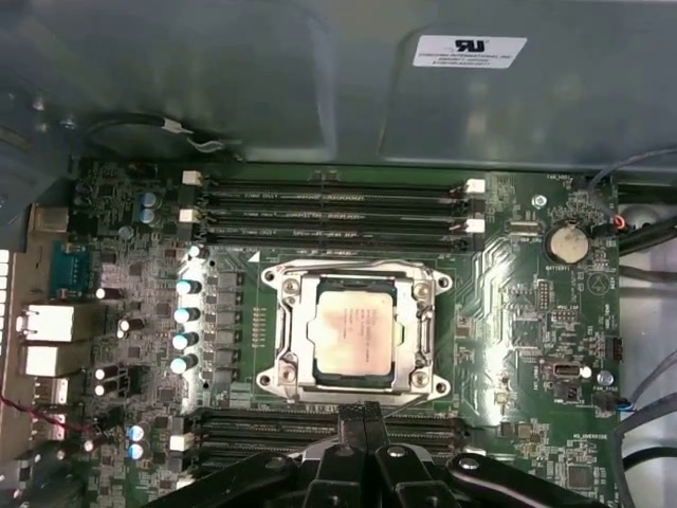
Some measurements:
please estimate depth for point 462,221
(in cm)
22.0 cm
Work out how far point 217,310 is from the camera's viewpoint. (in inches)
8.8 in
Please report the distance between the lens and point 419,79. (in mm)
141 mm
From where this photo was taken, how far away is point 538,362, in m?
0.224 m
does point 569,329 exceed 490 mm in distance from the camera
nope
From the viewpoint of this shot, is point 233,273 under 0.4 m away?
yep
